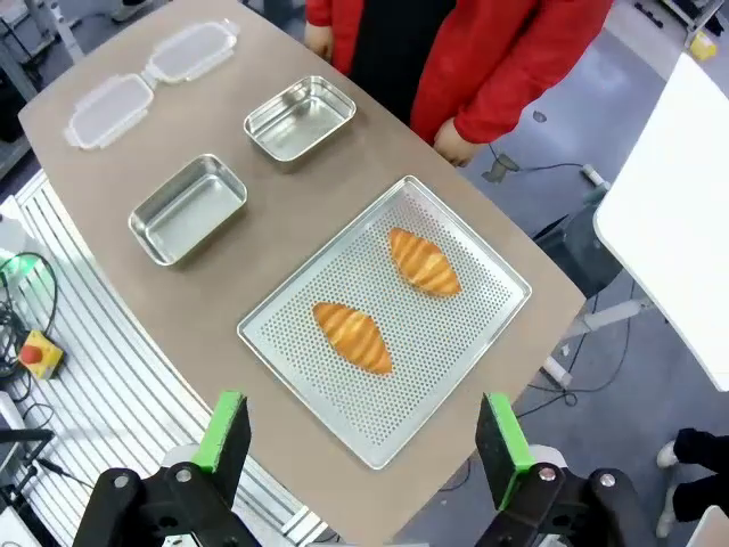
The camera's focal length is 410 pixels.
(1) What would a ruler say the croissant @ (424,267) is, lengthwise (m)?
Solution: 0.143
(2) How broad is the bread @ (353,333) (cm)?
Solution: 6.9
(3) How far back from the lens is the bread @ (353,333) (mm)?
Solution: 591
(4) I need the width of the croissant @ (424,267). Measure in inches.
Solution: 2.8
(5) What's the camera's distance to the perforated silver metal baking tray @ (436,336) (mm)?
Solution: 655
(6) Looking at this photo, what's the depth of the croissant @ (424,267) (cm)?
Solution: 63.6
